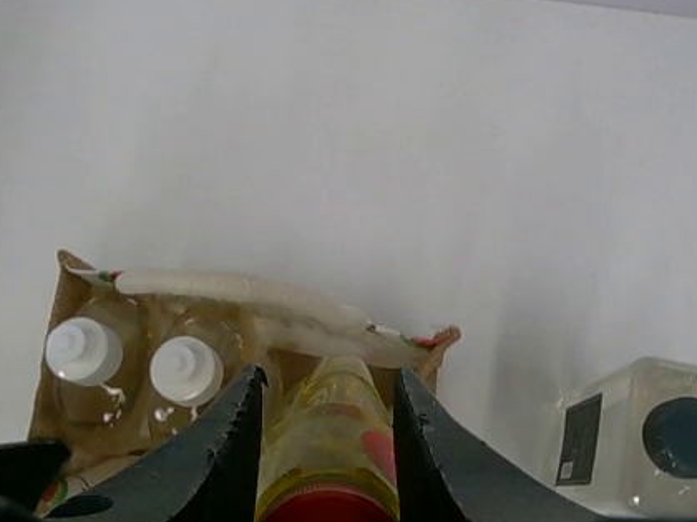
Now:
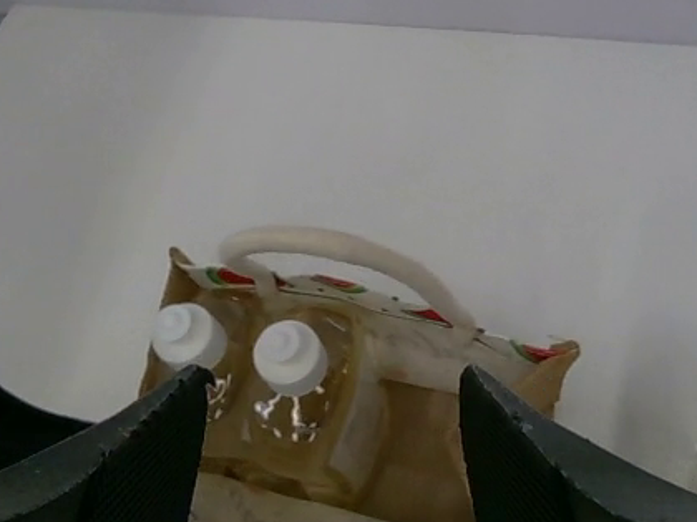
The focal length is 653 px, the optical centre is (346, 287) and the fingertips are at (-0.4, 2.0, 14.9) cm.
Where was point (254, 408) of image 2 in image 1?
[154, 413]
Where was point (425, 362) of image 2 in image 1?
[318, 339]
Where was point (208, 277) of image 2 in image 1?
[100, 279]
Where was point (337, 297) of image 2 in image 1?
[232, 301]
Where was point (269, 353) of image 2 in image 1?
[166, 374]
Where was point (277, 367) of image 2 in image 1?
[175, 386]
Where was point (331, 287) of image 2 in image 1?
[226, 297]
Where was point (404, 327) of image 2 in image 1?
[298, 315]
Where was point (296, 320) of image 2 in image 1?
[191, 335]
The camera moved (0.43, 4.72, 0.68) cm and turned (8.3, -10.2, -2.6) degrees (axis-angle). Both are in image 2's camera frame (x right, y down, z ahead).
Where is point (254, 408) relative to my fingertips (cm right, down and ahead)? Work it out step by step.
Match in image 1: (154, 413)
Lens distortion: small
With the camera's turn undone = (154, 413) rotated by (-8.3, 10.2, 2.6) degrees = (263, 502)
Shift in y = 502 - 408 = 94 px
Pixels from centre = 502 - 287 = 215 px
Depth = (focal length * move down - pixels from centre * move ahead) / shift = (653 * 4.72 - 215 * 0.68) / 94 = (3082.16 - 146.2) / 94 = 2935.96 / 94 = 31.2 cm
Right of the camera = (x - centre x) * depth / focal length = (254 - 346) * 31.2 / 653 = -4.4 cm
Down from the camera = (y - centre y) * depth / focal length = (408 - 287) * 31.2 / 653 = 5.8 cm
From the fingertips = (right, down, depth) - fingertips = (-4.4, 5.8, 31.2) - (-0.4, 2.0, 14.9) = (-4.0, 3.8, 16.3) cm
Between the fingers? no
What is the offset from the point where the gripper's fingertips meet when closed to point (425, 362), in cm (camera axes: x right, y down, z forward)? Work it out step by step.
Match in image 1: (318, 339)
Lens distortion: small
With the camera's turn undone = (318, 339) rotated by (-8.3, 10.2, 2.6) degrees = (431, 438)
Shift in y = 438 - 362 = 76 px
Pixels from centre = 438 - 287 = 151 px
Depth = (focal length * move down - pixels from centre * move ahead) / shift = (653 * 4.72 - 151 * 0.68) / 76 = (3082.16 - 102.68) / 76 = 2979.48 / 76 = 39.2 cm
Right of the camera = (x - centre x) * depth / focal length = (425 - 346) * 39.2 / 653 = 4.7 cm
Down from the camera = (y - centre y) * depth / focal length = (362 - 287) * 39.2 / 653 = 4.5 cm
From the fingertips = (right, down, depth) - fingertips = (4.7, 4.5, 39.2) - (-0.4, 2.0, 14.9) = (5.1, 2.5, 24.3) cm
Between the fingers? no
